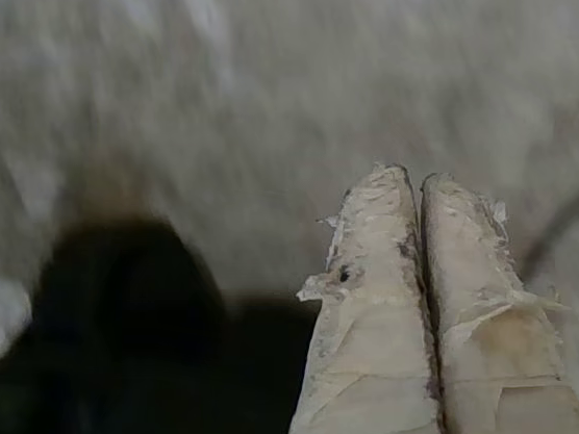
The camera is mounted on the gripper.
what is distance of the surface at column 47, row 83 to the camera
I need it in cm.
Its depth is about 49 centimeters.
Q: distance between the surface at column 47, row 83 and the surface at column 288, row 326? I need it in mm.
Somewhere around 245 millimeters.
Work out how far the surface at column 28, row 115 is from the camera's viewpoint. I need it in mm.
The depth is 515 millimeters.
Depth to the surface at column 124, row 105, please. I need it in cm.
It's roughly 49 centimeters from the lens.
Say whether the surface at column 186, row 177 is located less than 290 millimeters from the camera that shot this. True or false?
False
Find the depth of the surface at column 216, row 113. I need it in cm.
About 47 centimeters.
